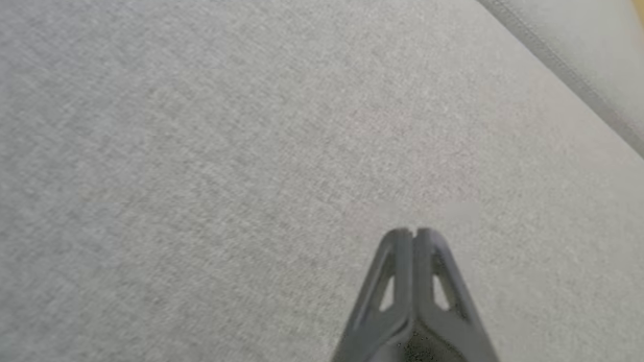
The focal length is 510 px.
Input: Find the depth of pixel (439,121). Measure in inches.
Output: 10.1 inches.
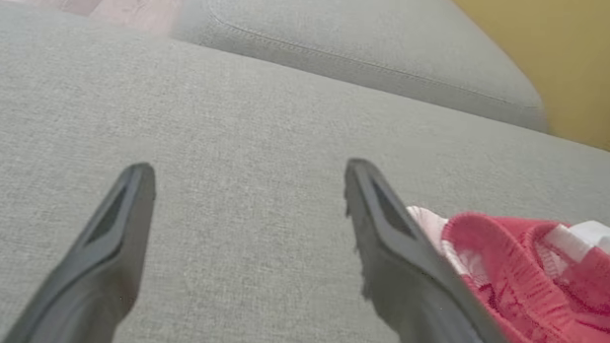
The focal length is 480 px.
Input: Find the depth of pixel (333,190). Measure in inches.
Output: 12.1 inches.
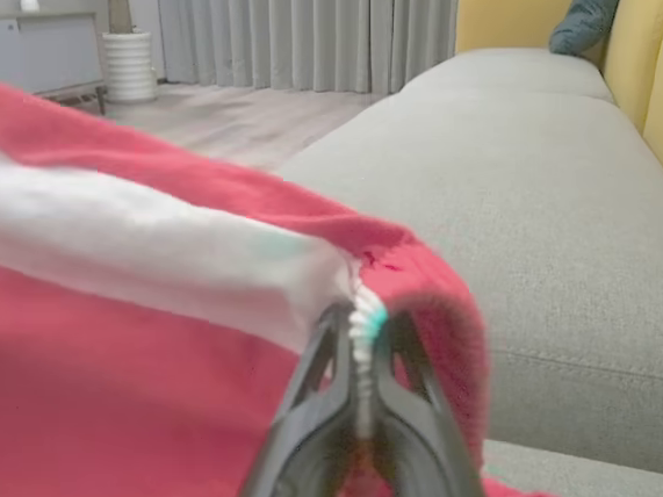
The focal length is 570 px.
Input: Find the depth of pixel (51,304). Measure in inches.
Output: 5.3 inches.
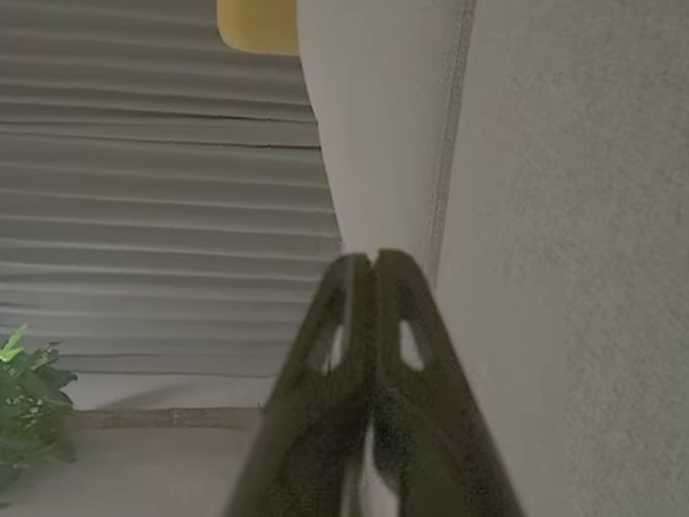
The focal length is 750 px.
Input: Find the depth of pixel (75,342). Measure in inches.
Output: 173.6 inches.
